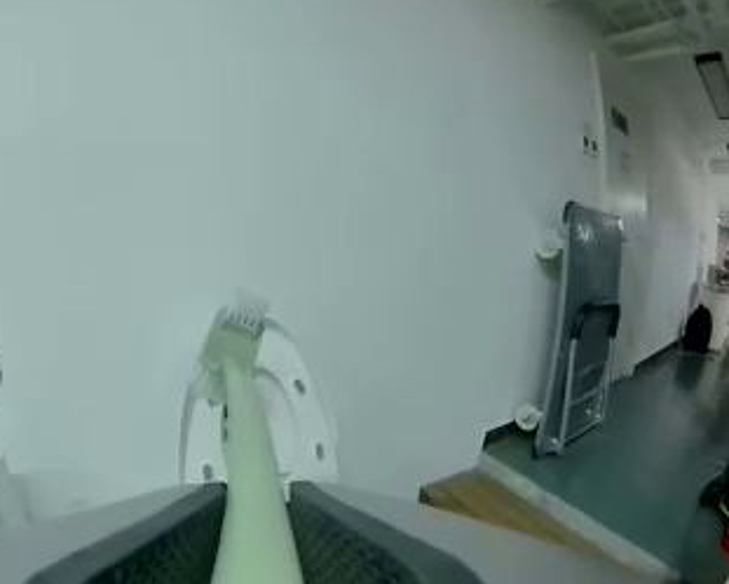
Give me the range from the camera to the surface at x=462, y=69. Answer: 129.6 centimetres
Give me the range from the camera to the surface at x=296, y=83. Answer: 93.1 centimetres
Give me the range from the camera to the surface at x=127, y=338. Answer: 74.2 centimetres
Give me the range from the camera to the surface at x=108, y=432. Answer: 72.6 centimetres
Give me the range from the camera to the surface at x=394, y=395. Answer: 127.2 centimetres
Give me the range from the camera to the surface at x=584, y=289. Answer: 158.1 centimetres
